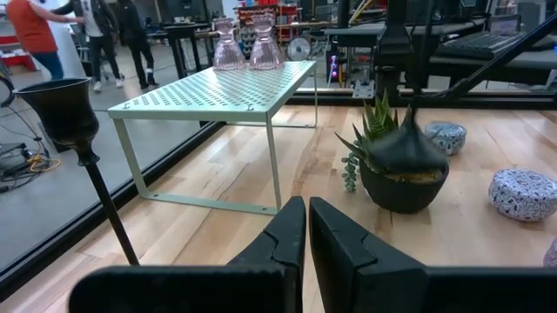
**Question:** Which way must you shift to be aligned with the dark pot located at column 403, row 196: left or right?
**Answer:** Right

**Question:** Forward distance along the approach axis, fingertips to the dark pot located at column 403, row 196? In m, please.
**Answer:** Roughly 0.199m

